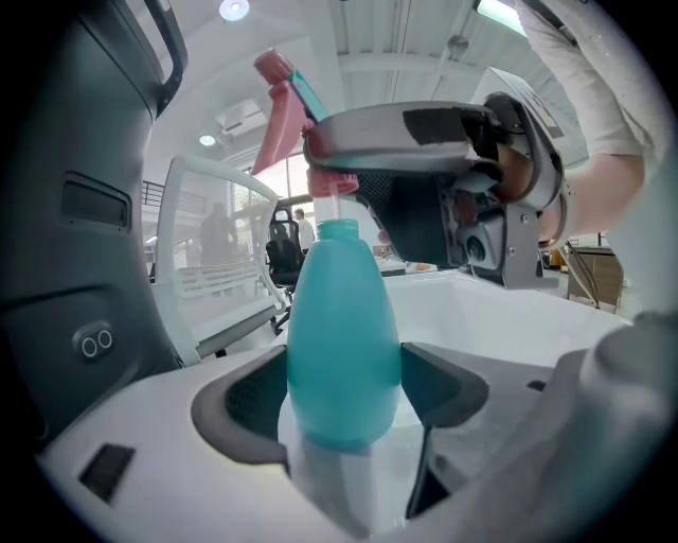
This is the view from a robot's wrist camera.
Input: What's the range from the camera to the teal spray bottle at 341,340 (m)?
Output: 0.083 m
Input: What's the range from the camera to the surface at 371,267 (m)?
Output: 0.099 m
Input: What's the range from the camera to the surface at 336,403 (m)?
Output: 0.079 m
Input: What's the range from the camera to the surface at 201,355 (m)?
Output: 0.292 m
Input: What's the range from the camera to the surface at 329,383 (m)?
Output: 0.080 m
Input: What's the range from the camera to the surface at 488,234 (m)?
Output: 0.068 m
